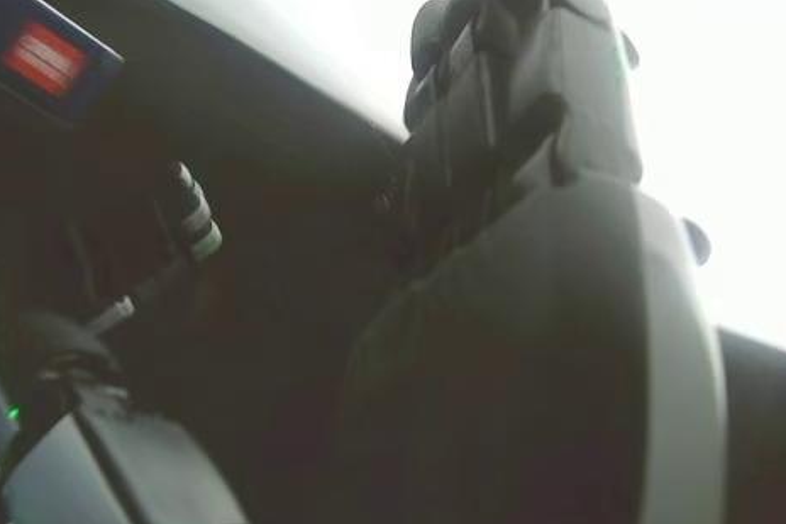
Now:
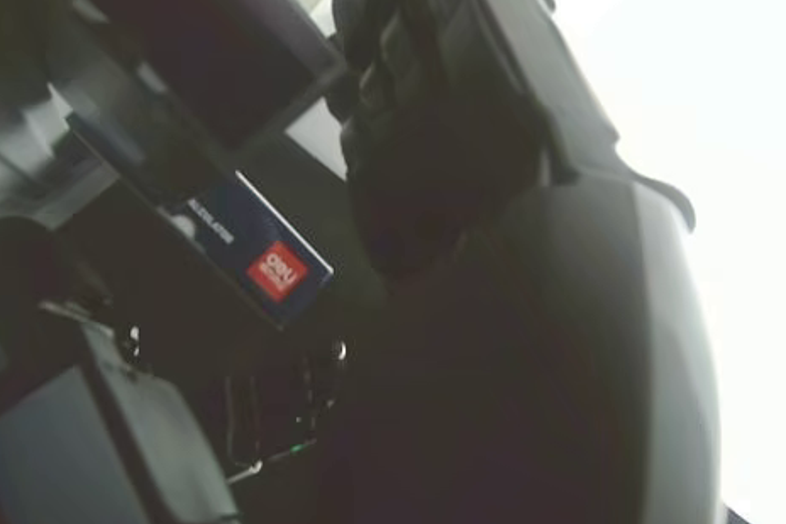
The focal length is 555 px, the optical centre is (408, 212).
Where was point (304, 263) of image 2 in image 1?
[77, 48]
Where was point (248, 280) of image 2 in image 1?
[11, 74]
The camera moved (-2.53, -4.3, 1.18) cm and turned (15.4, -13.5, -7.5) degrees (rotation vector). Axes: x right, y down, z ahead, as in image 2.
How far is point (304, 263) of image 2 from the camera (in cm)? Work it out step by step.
Same point in image 1: (77, 48)
Lens distortion: small
Without the rotation = (77, 48) rotated by (-15.4, 13.5, 7.5) degrees = (257, 182)
Disparity in y = 182 − 263 = -81 px
Pixels from centre = 182 − 212 = -30 px
Depth = (focal length × move down − pixels from centre × move ahead) / disparity = (555 × (-4.3) − (-30) × 1.18) / (-81) = (-2386.5 − (-35.4)) / (-81) = -2351.1 / (-81) = 29.0 cm
